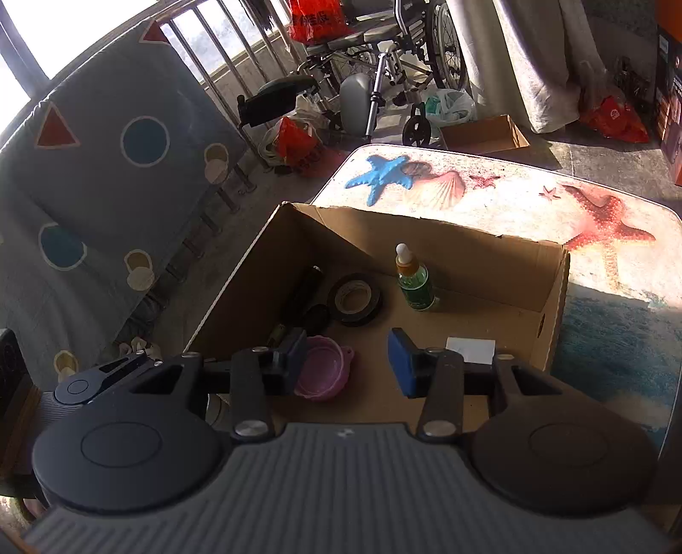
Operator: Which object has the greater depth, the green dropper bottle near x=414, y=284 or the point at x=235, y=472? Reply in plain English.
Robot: The green dropper bottle near x=414, y=284, it's more distant.
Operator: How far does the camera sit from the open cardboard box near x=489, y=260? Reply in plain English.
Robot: That's 10.9 in.
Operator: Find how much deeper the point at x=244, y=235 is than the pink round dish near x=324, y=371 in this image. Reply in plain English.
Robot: About 41.7 in.
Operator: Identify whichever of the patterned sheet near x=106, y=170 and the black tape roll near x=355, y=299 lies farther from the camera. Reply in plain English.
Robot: The patterned sheet is deeper.
